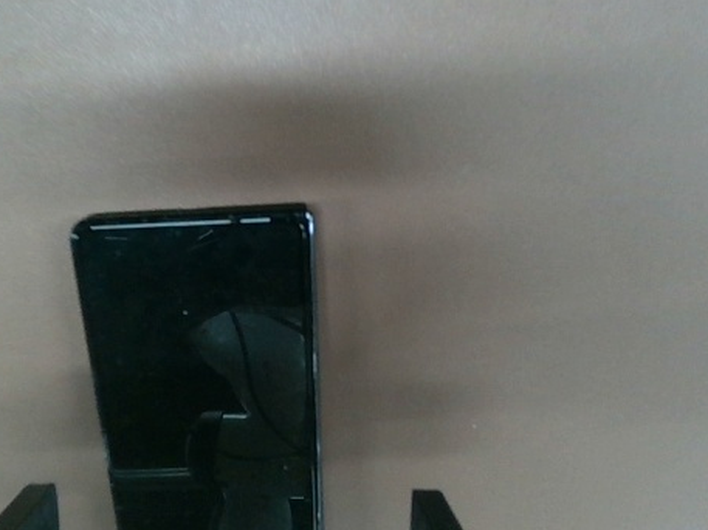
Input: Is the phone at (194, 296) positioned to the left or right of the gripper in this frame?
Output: left
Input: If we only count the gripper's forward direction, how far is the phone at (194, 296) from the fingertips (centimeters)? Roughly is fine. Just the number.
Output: 2
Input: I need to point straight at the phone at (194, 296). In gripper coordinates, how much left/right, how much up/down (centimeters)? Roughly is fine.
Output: 1 to the left and 5 up
